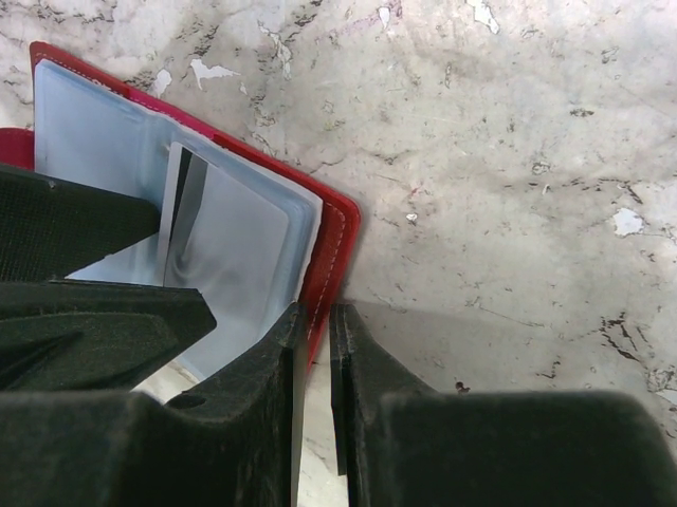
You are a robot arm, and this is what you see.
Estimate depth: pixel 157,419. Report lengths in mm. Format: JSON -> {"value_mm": 36}
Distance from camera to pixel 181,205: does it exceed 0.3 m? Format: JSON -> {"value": false}
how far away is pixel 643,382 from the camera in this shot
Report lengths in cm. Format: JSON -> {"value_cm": 11.1}
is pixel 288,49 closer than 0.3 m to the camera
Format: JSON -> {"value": true}
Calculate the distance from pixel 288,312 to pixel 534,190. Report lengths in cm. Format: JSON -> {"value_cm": 7.4}
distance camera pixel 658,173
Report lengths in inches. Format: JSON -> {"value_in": 3.8}
